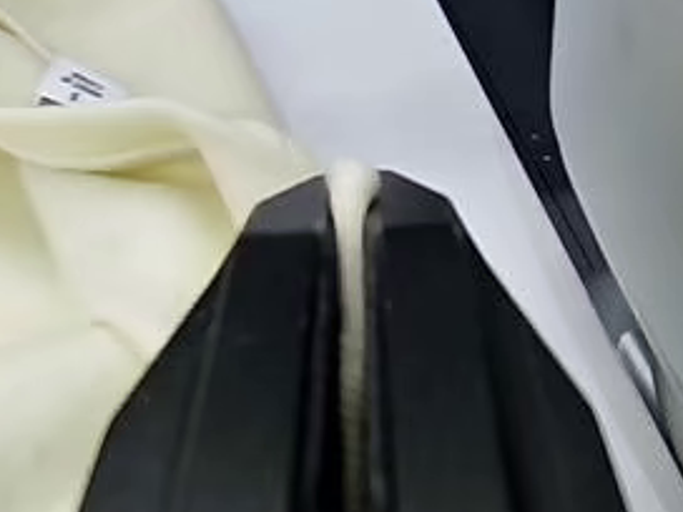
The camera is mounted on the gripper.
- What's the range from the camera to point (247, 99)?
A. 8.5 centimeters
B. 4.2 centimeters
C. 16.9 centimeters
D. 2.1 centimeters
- C.
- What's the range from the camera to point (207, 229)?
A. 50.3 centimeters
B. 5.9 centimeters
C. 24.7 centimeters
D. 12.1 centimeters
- D.
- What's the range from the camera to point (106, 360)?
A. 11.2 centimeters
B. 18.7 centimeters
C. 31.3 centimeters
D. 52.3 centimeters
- A.
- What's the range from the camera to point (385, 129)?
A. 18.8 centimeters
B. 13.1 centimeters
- A.
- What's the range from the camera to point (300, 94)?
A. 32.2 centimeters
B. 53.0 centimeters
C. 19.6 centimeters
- C.
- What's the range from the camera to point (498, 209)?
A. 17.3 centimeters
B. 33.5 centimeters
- A.
